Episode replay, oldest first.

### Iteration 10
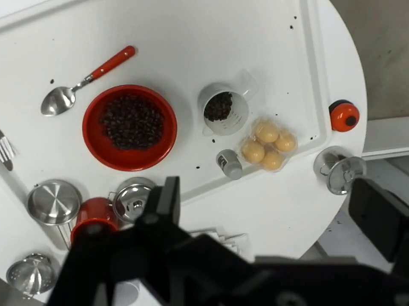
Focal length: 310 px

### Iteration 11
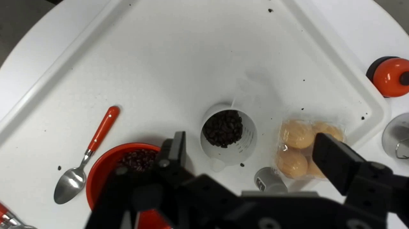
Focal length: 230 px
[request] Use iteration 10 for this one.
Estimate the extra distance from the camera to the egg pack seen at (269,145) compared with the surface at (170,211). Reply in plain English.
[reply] Compared with the surface at (170,211), the egg pack seen at (269,145) is farther from the lens by 0.547 metres.
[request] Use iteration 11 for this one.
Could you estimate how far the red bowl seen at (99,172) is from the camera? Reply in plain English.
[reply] The red bowl seen at (99,172) sits 0.378 metres from the camera.
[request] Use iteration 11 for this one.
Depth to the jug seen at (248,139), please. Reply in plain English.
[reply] As far as I can tell, the jug seen at (248,139) is 0.397 metres from the camera.
